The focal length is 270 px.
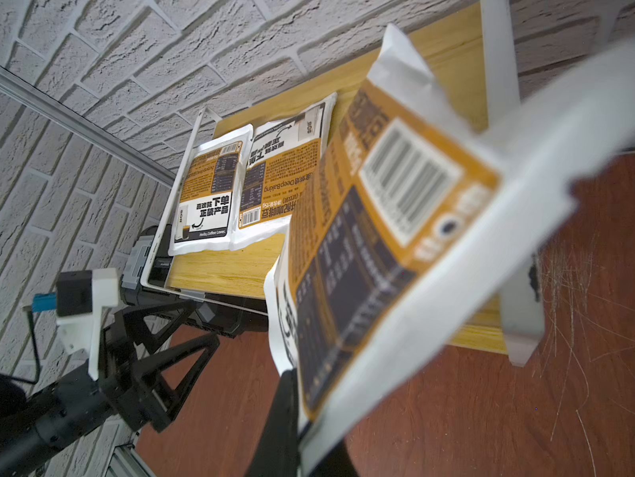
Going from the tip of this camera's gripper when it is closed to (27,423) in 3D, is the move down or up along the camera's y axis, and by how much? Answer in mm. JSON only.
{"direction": "down", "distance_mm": 108}

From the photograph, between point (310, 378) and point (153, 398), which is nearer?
point (310, 378)

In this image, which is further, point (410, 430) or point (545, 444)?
point (410, 430)

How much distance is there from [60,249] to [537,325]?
2.903 ft

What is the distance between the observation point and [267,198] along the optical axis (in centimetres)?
21.6

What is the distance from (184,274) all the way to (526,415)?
43.9cm

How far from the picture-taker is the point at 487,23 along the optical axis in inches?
5.90

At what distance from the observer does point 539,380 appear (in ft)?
1.17

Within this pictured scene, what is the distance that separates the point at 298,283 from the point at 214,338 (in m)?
0.26

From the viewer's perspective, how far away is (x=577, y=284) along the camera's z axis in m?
0.37

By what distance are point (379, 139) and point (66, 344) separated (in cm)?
32.9

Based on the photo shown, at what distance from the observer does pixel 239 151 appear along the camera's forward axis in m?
0.25

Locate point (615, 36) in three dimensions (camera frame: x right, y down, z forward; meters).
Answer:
(0.293, -0.186, 0.278)

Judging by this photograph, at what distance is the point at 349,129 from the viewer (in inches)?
3.56

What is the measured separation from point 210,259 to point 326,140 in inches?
5.72

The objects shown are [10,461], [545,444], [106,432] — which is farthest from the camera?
[106,432]

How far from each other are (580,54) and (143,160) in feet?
3.03

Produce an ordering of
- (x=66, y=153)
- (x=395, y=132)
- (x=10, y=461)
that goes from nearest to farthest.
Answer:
(x=395, y=132) → (x=10, y=461) → (x=66, y=153)

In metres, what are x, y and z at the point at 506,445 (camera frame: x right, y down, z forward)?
(0.236, 0.242, 0.354)

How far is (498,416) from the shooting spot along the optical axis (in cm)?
36.6

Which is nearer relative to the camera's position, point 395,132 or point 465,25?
point 395,132

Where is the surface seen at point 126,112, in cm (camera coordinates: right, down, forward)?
(-43.5, -26.7, 57.7)

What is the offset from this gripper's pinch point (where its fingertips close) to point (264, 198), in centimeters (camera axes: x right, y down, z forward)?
(-4.0, -8.0, 12.3)

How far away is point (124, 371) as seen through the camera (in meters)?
0.26

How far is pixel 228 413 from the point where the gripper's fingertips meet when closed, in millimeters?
605

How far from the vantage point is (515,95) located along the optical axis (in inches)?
5.27

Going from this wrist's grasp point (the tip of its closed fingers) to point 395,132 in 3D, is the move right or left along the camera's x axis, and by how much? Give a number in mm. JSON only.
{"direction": "right", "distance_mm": 25}
